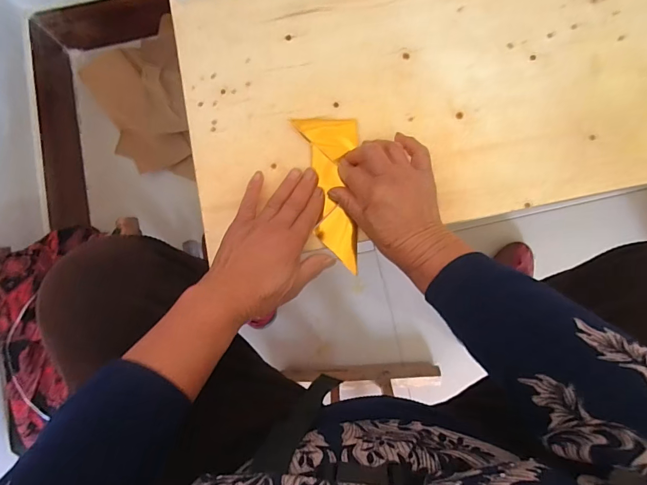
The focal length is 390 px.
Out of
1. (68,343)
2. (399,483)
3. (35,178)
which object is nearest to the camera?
(399,483)

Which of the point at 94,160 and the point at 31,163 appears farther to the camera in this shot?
the point at 94,160

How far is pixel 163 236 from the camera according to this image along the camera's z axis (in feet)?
2.698

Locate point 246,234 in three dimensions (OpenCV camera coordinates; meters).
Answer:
(-0.075, -0.008, 0.378)

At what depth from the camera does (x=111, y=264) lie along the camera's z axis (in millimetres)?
376

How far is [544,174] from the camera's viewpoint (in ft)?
1.372

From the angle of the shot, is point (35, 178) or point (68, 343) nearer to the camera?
point (68, 343)

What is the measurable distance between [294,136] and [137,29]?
70.6cm

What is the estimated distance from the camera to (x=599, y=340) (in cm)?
25.8

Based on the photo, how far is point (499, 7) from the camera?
1.481ft

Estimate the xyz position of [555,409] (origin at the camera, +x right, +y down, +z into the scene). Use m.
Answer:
(0.156, 0.112, 0.261)

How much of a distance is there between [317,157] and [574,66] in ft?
1.007

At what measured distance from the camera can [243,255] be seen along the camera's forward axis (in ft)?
1.191

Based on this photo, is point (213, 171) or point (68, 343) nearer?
point (68, 343)

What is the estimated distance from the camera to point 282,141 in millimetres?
437

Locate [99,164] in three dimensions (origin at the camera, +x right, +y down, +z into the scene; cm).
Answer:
(-50.4, -17.6, 87.8)

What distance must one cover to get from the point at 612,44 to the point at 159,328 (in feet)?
1.836

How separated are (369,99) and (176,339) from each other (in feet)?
1.041

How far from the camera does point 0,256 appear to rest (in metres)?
0.582

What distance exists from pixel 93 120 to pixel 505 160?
0.873 meters

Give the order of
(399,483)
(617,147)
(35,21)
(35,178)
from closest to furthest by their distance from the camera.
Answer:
(399,483) < (617,147) < (35,178) < (35,21)

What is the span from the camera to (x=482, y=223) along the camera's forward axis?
80.1 centimetres

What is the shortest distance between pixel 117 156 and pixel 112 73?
0.598 feet
